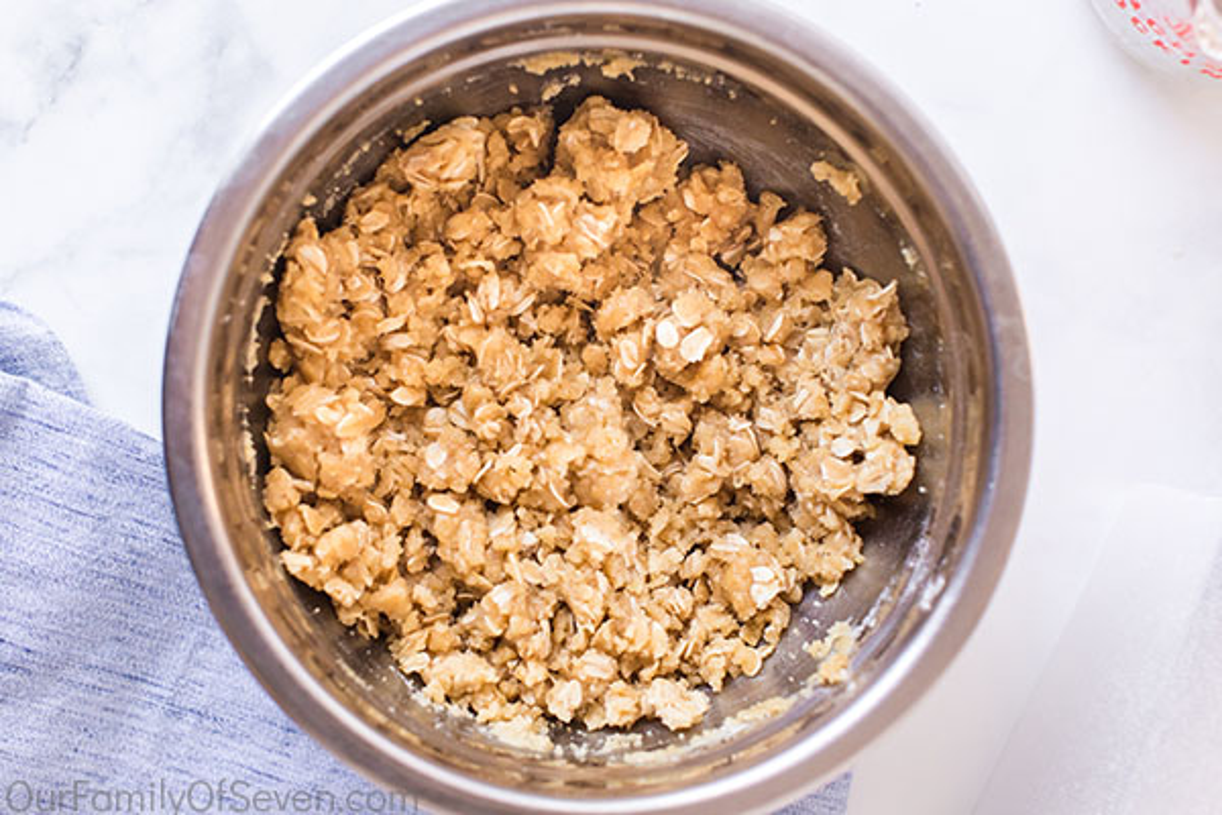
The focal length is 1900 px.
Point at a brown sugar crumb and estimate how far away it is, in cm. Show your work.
Location: (577, 420)
Edges: (271, 353), (901, 487)
Size in the image = √((901 - 271)² + (487 - 353)²) = 644 px
Actual size ≈ 16.0 cm
Depth = focal length · actual size / size in the image = 1900 · 16.0 / 644 = 47.2 cm
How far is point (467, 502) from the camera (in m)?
0.48
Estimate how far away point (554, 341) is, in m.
0.49
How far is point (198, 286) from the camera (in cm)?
42.1
